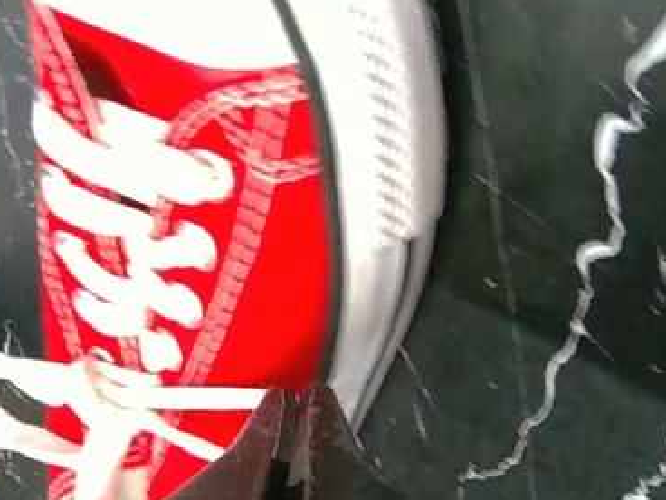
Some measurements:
If I'm looking through this camera, how far away is point (194, 499)? Round it.

About 9 cm

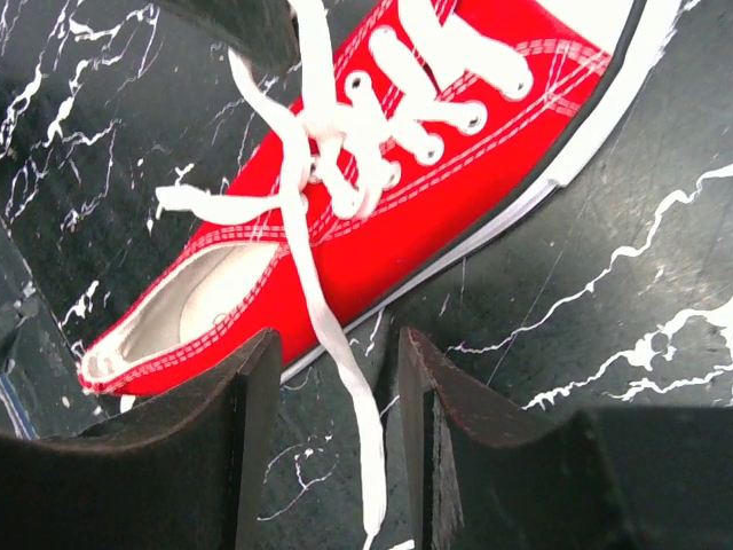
If I'm looking through this camera, how far away is point (635, 244)? Round it.

About 18 cm

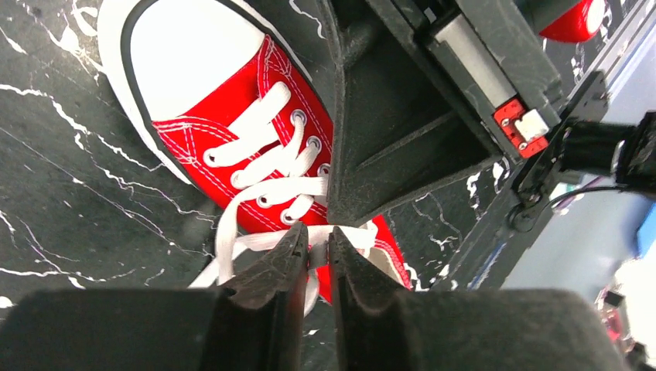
If I'm looking through this camera, how far away is point (257, 38)? Round it.

About 16 cm

